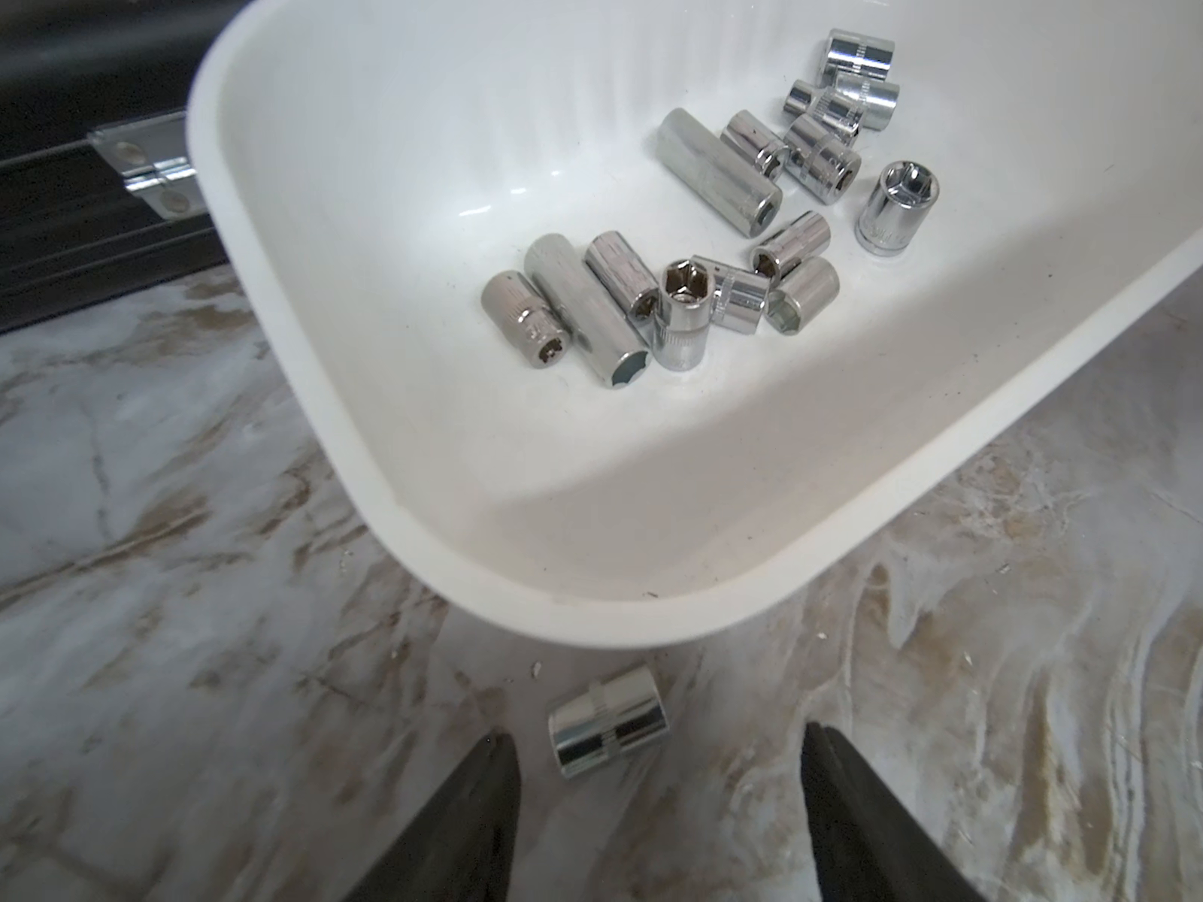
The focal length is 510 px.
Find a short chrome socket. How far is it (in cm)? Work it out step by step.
Location: (908, 189)
Opposite edges: (871, 193), (919, 223)
Size in the image = sqrt((919 - 871)**2 + (223 - 193)**2) = 57 px
Actual size ~ 1.8 cm
Depth = focal length * actual size / size in the image = 510 * 1.8 / 57 = 16.1 cm
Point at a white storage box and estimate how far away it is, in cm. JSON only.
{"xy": [407, 136], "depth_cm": 14.5}
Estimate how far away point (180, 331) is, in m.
0.155
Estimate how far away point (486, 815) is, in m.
0.079
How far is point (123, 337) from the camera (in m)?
0.153
